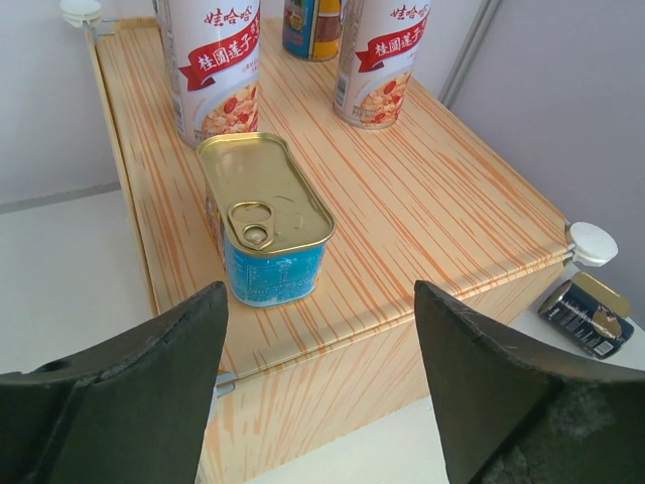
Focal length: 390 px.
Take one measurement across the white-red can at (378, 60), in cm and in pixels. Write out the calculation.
True span ≈ 6.2 cm
Opposite edges: (339, 55), (412, 66)
Apparent span = sqrt((412 - 339)^2 + (66 - 55)^2) = 74 px
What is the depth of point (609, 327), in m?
0.579
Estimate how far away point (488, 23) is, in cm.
81.3
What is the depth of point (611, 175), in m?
0.709
